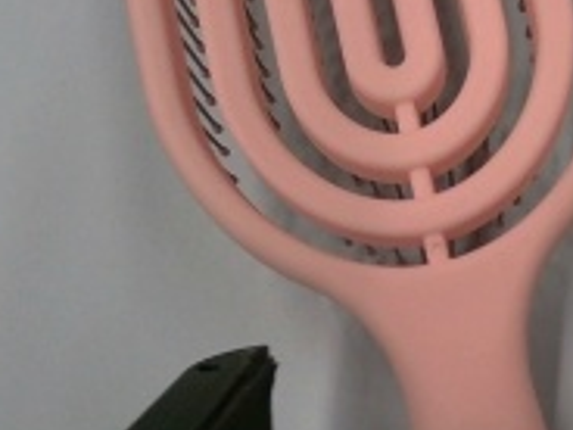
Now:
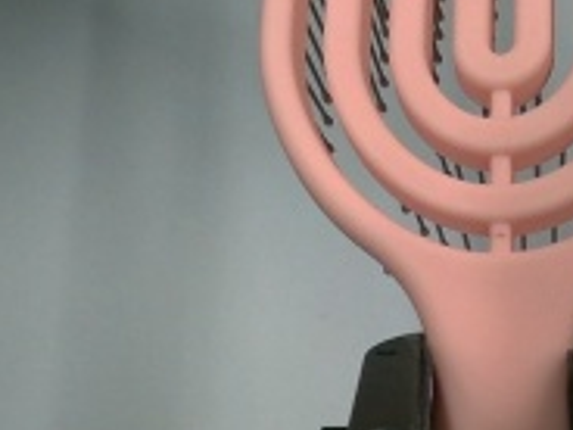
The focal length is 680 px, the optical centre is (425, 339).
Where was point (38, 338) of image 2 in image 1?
[24, 274]
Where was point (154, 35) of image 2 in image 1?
out of view
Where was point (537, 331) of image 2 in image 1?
moved
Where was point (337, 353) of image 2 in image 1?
out of view
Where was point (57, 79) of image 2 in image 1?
out of view
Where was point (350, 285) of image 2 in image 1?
out of view
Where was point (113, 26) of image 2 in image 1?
out of view
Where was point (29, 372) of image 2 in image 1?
out of view
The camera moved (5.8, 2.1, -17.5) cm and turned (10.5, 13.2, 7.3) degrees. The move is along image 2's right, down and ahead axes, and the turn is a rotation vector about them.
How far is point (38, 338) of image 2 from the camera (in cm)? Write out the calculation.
In image 1: (24, 274)
Lens distortion: small
Without the rotation = (24, 274) rotated by (-10.5, -13.2, -7.3) degrees = (-227, 472)
Disparity in x = -227 - 38 = -265 px
Pixels from centre = -227 - 425 = -652 px
Depth = (focal length × move right - pixels from centre × move ahead) / disparity = (680 × 5.8 - (-652) × (-17.5)) / (-265) = (3944 - 11410) / (-265) = -7466 / (-265) = 28.2 cm
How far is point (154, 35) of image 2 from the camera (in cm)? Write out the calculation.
In image 1: out of view, so can't triangulate
Estimated depth ≈ 33.3 cm
